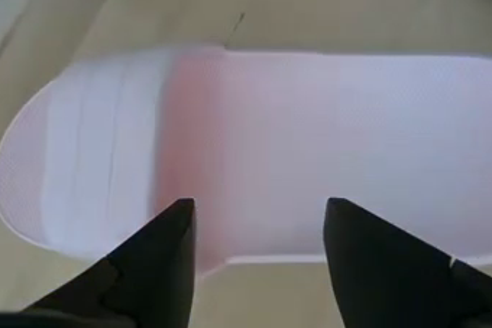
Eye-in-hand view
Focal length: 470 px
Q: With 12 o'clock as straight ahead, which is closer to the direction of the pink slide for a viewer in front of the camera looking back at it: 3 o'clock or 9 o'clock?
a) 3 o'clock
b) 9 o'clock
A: b
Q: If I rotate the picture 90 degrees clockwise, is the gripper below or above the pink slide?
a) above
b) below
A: a
